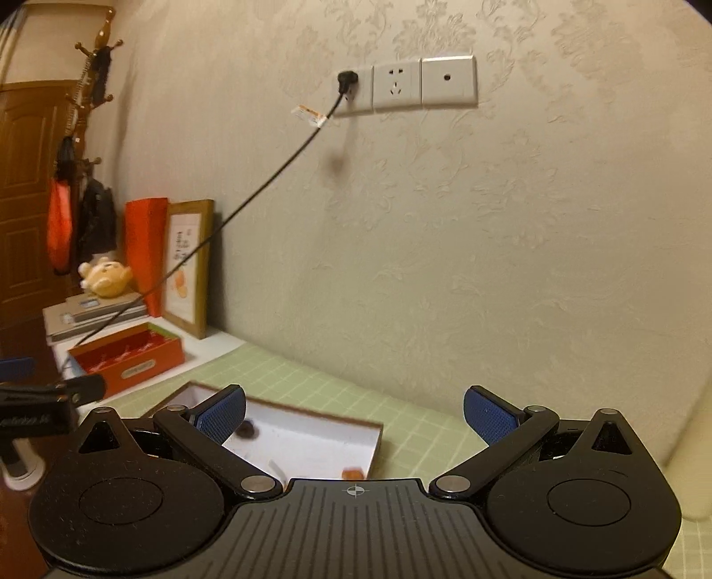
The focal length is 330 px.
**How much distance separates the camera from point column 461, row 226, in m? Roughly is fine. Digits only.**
0.46

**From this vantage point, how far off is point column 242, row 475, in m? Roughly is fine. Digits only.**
0.06

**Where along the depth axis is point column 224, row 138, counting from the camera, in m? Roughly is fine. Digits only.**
0.70

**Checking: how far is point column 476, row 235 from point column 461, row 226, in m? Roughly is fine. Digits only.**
0.03

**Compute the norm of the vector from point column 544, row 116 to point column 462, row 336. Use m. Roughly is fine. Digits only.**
0.36

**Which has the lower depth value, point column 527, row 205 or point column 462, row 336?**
point column 527, row 205

